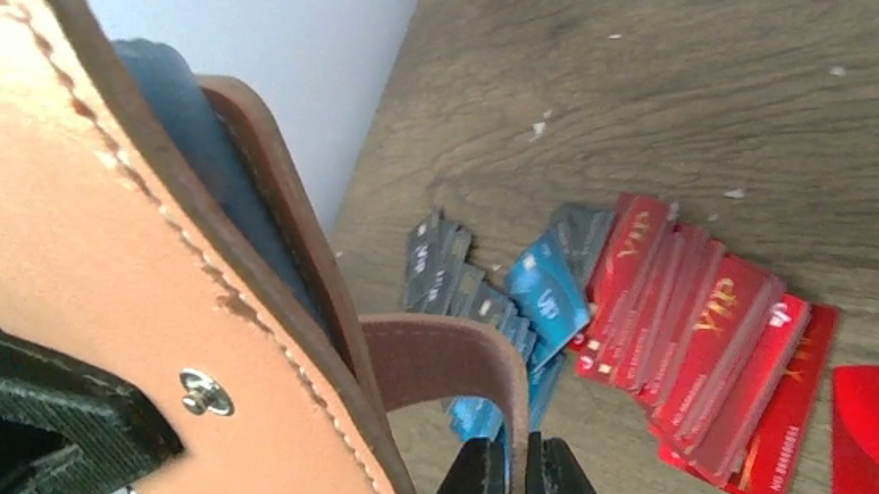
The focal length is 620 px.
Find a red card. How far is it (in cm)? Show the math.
Position in the image: (727, 434)
Edges: (704, 477), (801, 300)
Apparent span = √((801 − 704)² + (477 − 300)²) = 202 px
True span ≈ 8.9 cm
Depth = focal length × true span / apparent span = 620 × 8.9 / 202 = 27.3 cm
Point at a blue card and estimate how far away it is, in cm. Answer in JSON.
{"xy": [541, 283], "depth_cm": 40.3}
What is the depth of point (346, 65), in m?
0.815
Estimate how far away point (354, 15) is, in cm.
81.9
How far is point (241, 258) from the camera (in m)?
0.066
